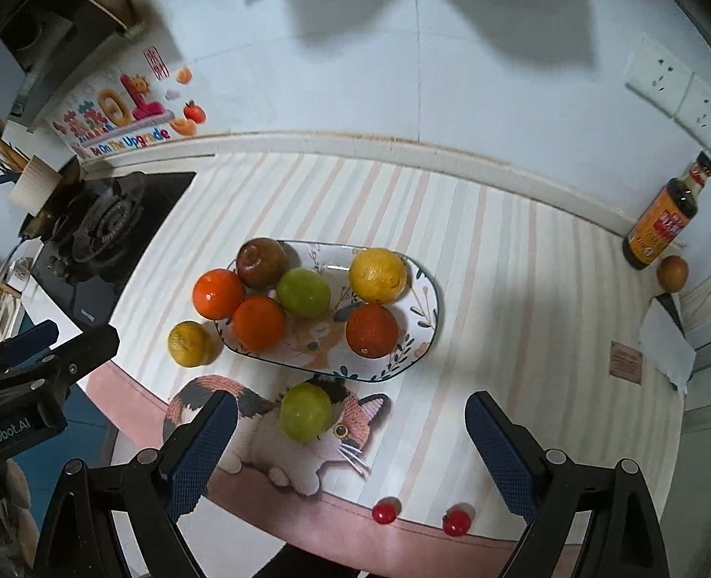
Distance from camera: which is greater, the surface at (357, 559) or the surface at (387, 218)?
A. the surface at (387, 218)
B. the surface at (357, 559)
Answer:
A.
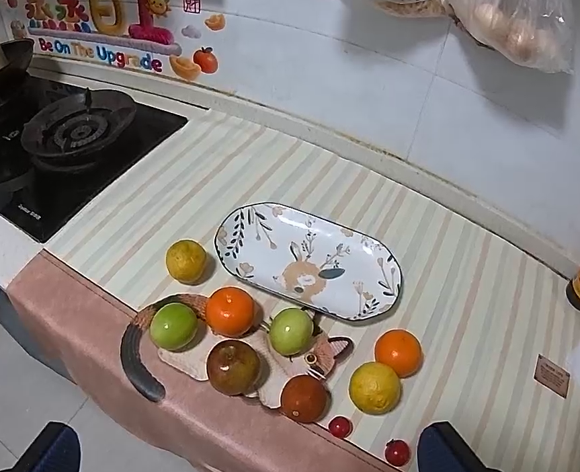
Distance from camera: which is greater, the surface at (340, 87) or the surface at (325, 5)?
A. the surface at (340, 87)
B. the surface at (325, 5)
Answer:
A.
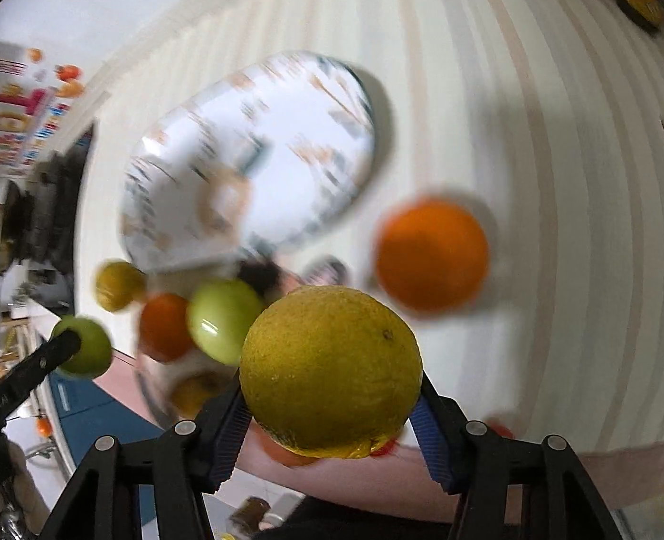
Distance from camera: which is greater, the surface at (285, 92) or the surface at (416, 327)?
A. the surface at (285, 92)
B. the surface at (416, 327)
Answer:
A.
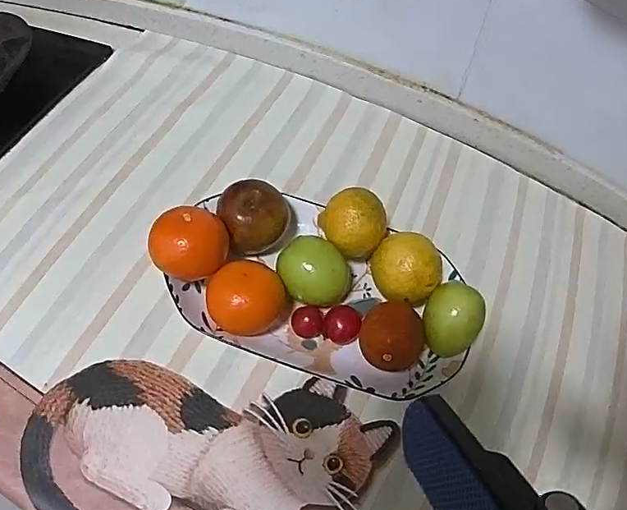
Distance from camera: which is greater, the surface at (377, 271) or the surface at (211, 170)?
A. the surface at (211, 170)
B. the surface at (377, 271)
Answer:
A.
